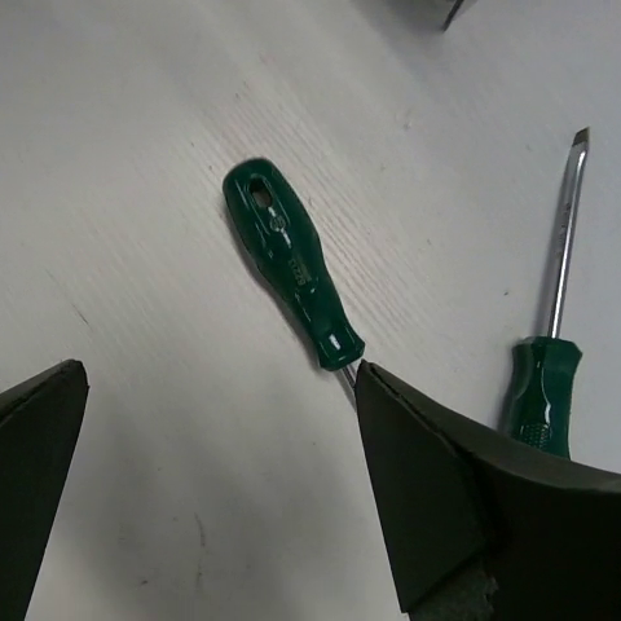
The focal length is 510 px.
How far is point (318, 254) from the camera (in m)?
0.215
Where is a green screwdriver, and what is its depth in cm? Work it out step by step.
Location: (293, 265)
Endpoints: (240, 163), (347, 364)
Size in the image = √((347 - 240)² + (364 - 163)²) = 228 px
Real size ≈ 9.7 cm
Depth = focal length × real size / size in the image = 510 × 9.7 / 228 = 21.7 cm
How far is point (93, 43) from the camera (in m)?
0.241
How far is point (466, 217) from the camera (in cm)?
23.6
